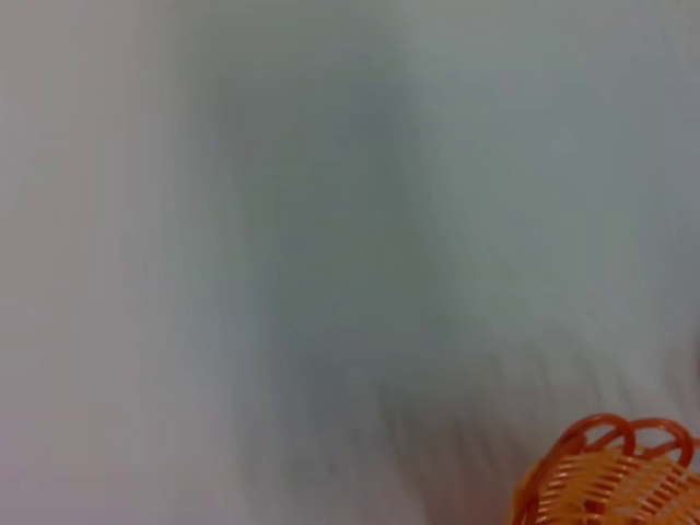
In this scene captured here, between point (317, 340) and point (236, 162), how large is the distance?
67 millimetres

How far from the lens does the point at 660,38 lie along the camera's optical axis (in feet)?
1.31

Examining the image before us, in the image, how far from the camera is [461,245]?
0.893ft

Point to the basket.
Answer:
(613,476)

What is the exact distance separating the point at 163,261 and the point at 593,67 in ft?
0.85

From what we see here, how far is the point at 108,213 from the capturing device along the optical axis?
0.660ft

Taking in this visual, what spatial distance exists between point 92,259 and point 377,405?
10.5 cm

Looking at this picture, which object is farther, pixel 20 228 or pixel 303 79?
pixel 303 79

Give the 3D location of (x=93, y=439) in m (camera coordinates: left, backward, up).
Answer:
(0.067, -0.182, -0.047)

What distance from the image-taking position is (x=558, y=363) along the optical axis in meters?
0.28

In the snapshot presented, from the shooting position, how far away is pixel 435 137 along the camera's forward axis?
28.1cm

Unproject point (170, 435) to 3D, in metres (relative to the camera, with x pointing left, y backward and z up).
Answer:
(0.050, -0.193, -0.049)

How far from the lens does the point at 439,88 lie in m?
0.29

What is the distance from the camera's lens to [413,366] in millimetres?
243

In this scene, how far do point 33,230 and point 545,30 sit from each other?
0.27 m

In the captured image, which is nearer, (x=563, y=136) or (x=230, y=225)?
(x=230, y=225)

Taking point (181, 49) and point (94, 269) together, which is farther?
point (181, 49)

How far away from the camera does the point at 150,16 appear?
0.744 ft
